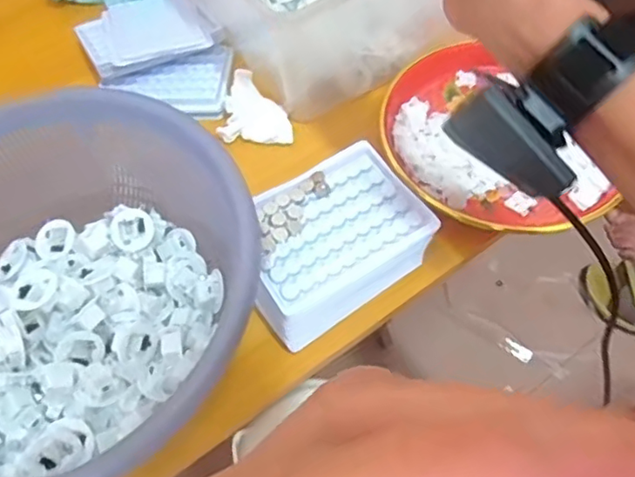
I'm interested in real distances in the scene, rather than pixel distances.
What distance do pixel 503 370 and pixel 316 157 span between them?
590 millimetres

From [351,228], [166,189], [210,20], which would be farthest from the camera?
[210,20]

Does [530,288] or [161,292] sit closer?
[161,292]

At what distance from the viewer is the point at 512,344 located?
973 millimetres

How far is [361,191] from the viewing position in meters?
0.439

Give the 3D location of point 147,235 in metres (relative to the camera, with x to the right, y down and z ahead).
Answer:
(-0.134, -0.002, 0.458)

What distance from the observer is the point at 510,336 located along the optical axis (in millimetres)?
984

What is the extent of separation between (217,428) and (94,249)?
0.542 ft

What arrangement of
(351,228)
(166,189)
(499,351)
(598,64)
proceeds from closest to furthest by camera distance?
(598,64) < (351,228) < (166,189) < (499,351)

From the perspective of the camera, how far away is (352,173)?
17.62 inches

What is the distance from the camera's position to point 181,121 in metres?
0.415

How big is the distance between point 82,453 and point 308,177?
0.241 meters

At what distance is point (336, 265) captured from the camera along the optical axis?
408 mm

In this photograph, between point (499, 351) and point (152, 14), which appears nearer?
point (152, 14)

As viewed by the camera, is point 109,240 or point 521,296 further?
point 521,296

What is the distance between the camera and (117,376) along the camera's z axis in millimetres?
393

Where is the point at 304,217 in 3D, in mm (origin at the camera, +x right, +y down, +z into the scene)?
(-10, -15, 425)

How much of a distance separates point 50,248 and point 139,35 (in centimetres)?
24.7

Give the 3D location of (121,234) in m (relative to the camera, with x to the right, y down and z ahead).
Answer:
(-0.153, -0.003, 0.454)

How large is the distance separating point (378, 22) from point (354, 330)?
322 mm

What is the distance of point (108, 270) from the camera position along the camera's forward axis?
42.9 centimetres

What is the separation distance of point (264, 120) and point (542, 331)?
2.203 ft

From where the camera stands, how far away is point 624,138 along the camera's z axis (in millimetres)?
286
